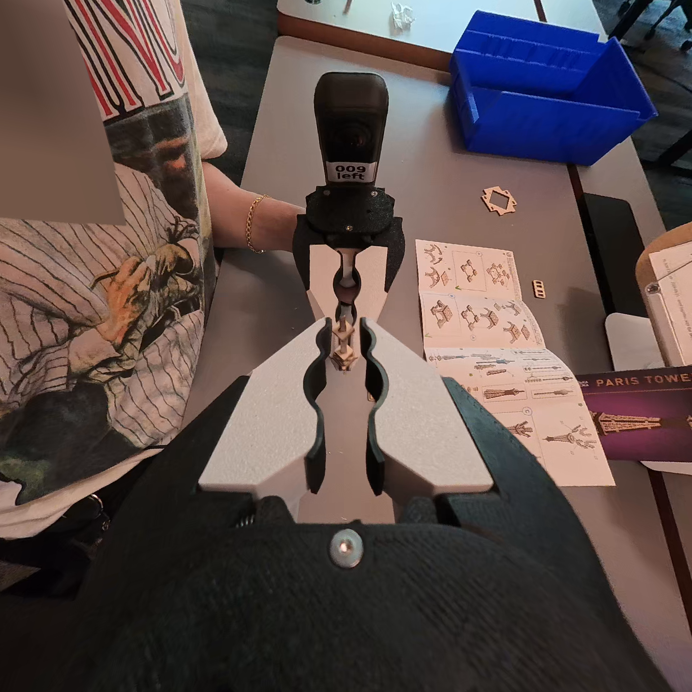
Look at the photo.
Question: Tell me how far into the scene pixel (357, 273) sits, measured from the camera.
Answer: 226 mm

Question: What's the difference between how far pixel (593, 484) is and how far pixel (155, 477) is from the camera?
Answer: 232 mm

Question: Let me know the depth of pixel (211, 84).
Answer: 1530 mm

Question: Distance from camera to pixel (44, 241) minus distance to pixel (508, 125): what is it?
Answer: -320 mm

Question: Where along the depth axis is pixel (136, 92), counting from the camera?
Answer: 184 mm

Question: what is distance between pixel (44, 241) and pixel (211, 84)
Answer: 1975 mm

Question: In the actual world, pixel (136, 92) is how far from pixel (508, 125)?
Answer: 541 mm

